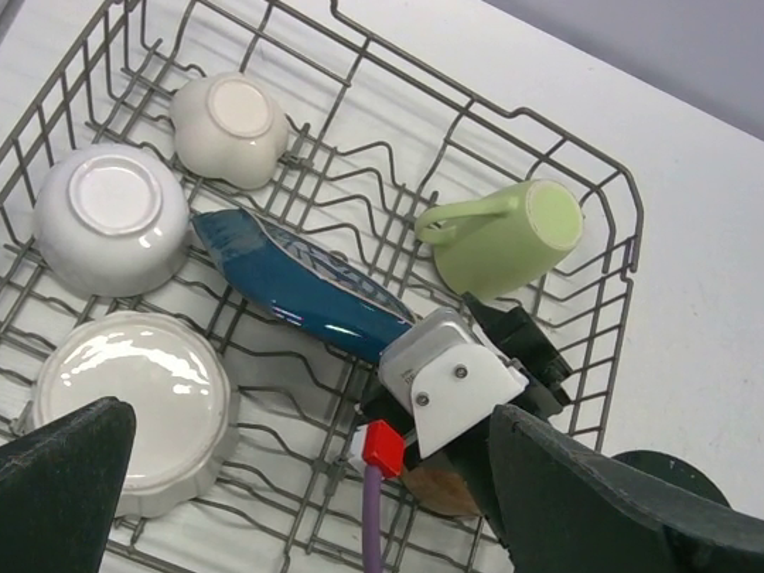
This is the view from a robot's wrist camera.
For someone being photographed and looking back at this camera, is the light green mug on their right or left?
left
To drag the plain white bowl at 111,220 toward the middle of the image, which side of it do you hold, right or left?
right
